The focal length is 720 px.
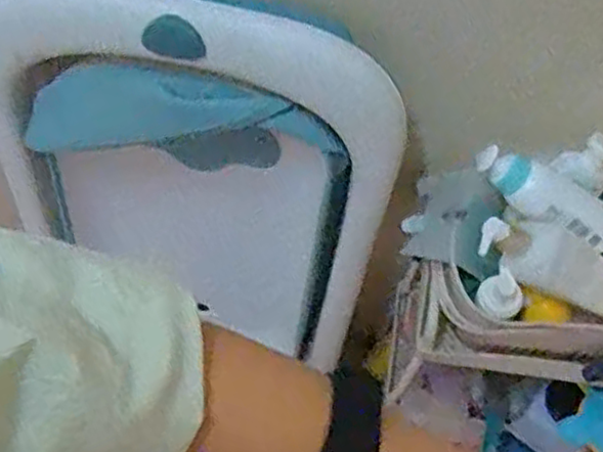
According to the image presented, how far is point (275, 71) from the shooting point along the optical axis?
2.505 feet

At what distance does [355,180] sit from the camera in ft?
2.95

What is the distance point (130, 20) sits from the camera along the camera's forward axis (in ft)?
2.28

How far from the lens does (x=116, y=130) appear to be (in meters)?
0.79

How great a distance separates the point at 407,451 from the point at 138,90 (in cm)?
63.8

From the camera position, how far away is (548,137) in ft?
2.70

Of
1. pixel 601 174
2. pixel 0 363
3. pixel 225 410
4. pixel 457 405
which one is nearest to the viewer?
pixel 0 363

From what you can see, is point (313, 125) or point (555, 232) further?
point (313, 125)

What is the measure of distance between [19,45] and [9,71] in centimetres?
4.6

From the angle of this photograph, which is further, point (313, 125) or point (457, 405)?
point (457, 405)

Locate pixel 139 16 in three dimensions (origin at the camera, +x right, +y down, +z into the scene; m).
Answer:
(-0.157, -0.203, 0.691)

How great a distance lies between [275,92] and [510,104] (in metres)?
0.27

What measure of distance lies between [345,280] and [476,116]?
286 millimetres

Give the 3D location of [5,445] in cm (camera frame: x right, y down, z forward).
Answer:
(-9.6, 7.1, 22.9)

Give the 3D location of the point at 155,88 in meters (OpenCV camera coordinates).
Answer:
(-0.155, -0.146, 0.754)

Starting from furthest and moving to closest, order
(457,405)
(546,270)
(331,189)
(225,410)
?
(457,405)
(331,189)
(546,270)
(225,410)

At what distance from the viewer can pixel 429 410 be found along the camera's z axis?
1037 millimetres

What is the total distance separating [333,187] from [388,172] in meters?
0.07

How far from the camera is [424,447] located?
1.03 m

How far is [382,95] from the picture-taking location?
2.670ft

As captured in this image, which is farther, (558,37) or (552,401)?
(552,401)

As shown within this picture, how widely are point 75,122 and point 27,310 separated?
612mm

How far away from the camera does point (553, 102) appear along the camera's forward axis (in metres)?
0.81
